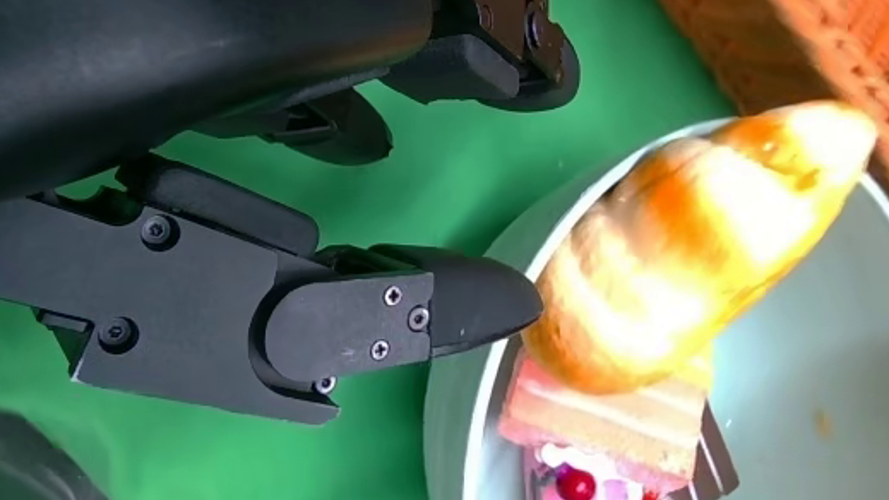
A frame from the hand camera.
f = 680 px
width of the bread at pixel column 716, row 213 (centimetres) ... 4.5
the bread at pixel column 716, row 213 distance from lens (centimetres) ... 16.0
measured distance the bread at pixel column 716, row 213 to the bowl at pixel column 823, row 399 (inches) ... 6.3
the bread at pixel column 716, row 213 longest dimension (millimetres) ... 100
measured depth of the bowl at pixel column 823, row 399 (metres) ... 0.272
